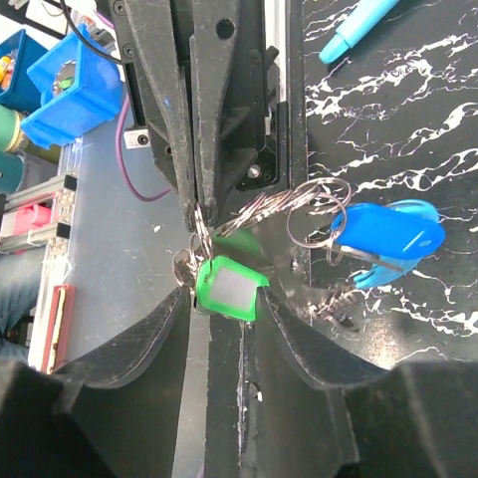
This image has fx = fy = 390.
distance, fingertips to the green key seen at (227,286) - 0.4 inches.
